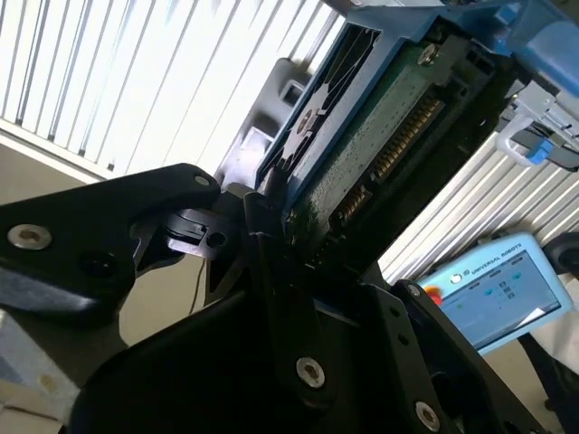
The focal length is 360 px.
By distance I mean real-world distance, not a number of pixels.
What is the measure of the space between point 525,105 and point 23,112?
22.21 inches

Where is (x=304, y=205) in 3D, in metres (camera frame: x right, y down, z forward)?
(0.006, -0.003, 0.123)

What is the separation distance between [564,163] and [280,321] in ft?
1.184

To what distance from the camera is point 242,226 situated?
110mm

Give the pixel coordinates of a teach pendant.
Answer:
[493,293]

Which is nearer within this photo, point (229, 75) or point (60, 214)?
point (60, 214)

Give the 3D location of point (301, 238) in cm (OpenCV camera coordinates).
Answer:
(0.4, 0.7, 11.5)

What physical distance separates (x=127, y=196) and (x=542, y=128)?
349mm

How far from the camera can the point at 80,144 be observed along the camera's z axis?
1.583ft

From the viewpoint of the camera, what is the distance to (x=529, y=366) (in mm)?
1923

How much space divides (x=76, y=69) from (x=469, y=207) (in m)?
0.557

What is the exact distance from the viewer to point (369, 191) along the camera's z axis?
0.322 ft

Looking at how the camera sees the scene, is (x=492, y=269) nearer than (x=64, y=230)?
No

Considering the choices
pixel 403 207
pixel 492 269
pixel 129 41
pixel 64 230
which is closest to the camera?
pixel 64 230

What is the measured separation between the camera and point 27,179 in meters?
1.416

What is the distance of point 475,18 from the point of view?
0.271 ft

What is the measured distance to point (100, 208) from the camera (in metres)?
0.082

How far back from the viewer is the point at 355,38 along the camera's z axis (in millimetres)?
147
